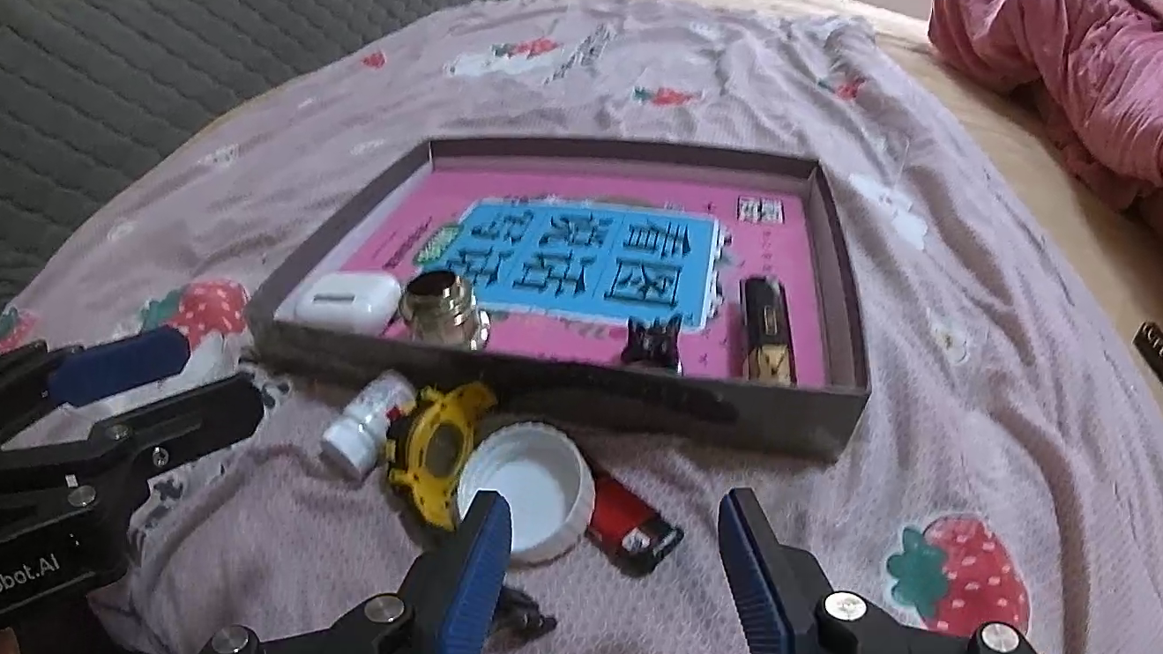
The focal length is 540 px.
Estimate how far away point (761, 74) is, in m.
0.569
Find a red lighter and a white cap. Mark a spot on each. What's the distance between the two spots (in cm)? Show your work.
Red lighter: at (633, 519), depth ≈ 19.3 cm
White cap: at (532, 493), depth ≈ 19.9 cm
Difference in the image plane ≈ 3.9 cm
Depth difference = 19.9 - 19.3 = 0.6 cm
Total distance = √(difference in the image plane² + depth difference²) = √(3.9² + 0.6²) = 3.9 cm
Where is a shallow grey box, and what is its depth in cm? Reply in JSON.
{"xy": [849, 311], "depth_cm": 23.5}
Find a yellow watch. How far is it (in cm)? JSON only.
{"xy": [439, 449], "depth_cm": 20.4}
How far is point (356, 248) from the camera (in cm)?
32.2
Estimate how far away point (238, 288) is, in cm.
29.6
